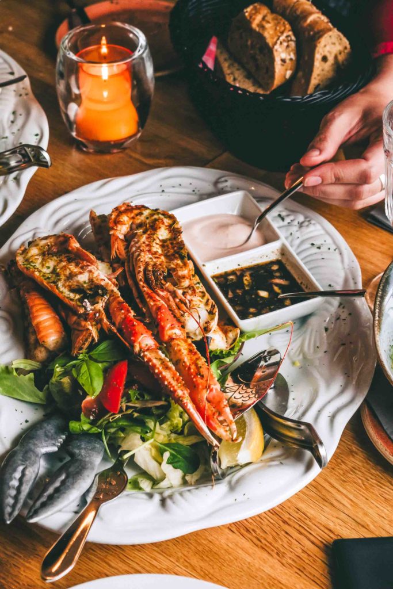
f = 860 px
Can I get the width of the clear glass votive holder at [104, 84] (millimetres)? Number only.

81

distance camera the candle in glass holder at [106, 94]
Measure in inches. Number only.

27.4

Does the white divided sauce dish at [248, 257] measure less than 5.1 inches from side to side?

Yes

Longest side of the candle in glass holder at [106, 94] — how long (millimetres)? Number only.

85

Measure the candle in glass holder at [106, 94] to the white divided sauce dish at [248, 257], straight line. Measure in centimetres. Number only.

18.1

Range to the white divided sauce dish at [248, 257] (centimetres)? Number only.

64.9

